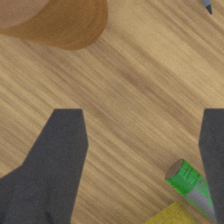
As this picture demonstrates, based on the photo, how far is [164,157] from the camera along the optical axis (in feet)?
0.444

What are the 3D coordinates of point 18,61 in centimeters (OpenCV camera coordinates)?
(-4.7, -2.5, 13.8)

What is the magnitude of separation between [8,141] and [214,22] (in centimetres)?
12.2

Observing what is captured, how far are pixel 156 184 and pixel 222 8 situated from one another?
0.312 feet

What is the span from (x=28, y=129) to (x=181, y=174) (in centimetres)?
8.2

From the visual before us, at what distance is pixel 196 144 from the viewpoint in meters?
0.132

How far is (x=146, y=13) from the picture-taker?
0.125 metres

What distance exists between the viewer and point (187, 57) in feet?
0.413

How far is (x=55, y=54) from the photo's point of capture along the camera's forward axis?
0.442 ft

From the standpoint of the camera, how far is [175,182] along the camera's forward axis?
12.3cm

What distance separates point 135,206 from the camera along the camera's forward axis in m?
0.142

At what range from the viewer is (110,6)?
5.01 inches

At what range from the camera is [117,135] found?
0.449 ft

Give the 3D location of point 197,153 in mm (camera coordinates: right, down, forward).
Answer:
(45, 22, 133)

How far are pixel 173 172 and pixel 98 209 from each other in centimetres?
4.9

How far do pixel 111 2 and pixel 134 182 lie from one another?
0.092m

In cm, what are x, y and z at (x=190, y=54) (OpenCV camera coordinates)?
(3.9, -2.9, 12.5)
